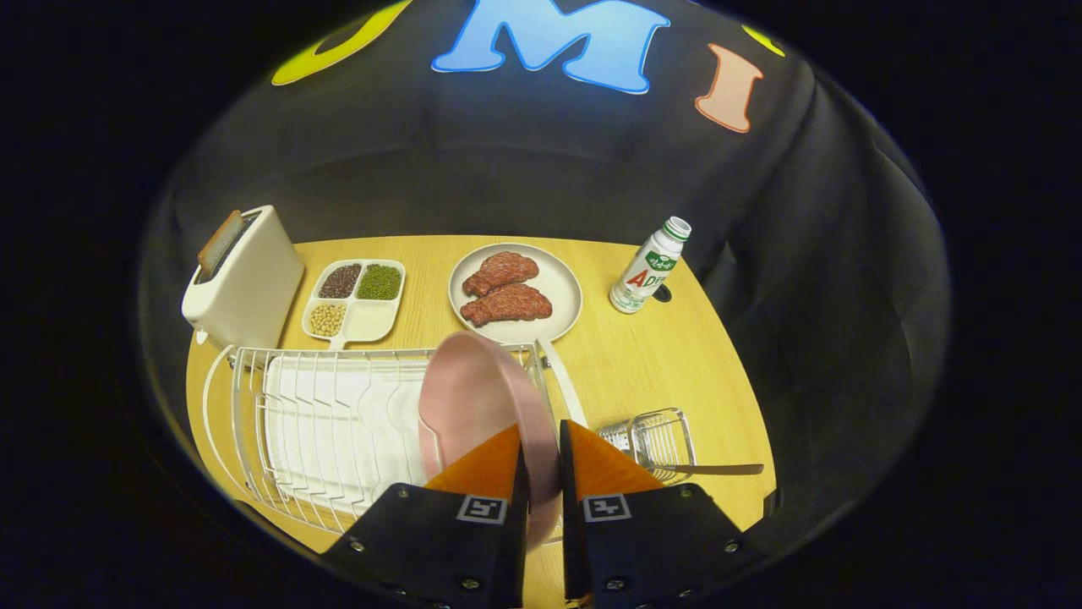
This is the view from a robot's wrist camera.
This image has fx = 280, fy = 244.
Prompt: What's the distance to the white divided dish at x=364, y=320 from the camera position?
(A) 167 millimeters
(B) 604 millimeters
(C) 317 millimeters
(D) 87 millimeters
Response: C

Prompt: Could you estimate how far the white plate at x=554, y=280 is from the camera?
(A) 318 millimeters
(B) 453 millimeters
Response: B

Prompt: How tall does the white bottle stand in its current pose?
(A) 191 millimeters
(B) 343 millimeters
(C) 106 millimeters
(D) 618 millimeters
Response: A

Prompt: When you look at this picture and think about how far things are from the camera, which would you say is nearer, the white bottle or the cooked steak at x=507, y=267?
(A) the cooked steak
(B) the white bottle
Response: B

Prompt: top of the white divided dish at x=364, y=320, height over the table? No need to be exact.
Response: 19 millimeters

